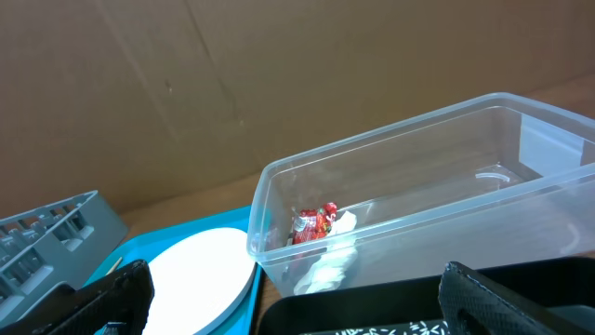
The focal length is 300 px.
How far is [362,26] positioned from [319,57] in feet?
0.295

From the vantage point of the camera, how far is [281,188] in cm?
41.3

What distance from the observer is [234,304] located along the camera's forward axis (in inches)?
12.85

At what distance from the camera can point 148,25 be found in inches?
21.14

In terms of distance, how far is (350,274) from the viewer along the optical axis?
277 mm

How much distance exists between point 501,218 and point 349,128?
15.34 inches

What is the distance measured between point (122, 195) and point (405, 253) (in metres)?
0.663

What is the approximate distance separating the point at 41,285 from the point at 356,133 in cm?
57.8

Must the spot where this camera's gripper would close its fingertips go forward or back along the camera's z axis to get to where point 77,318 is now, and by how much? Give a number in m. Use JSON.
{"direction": "back", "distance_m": 0.031}

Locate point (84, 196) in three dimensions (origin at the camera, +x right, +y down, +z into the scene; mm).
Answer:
(-410, 60, 582)

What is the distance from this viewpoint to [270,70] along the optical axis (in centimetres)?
56.6

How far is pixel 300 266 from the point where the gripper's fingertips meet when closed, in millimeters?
182

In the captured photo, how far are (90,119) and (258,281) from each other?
20.53 inches

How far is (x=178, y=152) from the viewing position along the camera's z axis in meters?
0.645

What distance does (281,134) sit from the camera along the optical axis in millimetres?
621

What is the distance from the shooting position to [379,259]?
0.266 m

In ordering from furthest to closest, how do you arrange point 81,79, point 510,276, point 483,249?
point 81,79 > point 483,249 > point 510,276

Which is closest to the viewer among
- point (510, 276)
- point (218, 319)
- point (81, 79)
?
point (510, 276)

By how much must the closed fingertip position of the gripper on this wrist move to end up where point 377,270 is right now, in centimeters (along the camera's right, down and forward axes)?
(7.6, 6.0, 17.9)

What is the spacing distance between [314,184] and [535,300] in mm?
265

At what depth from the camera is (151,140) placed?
0.634 meters

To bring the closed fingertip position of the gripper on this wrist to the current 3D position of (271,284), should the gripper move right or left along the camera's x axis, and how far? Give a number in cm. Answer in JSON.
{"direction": "left", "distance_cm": 2.7}

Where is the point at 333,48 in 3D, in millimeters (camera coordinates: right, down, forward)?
(70, -213, 546)

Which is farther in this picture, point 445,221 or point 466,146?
point 466,146

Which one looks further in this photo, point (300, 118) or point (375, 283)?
point (300, 118)

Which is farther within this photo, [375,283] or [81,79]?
[81,79]

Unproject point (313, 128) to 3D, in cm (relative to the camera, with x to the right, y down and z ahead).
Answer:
(3.8, -7.6, 61.3)
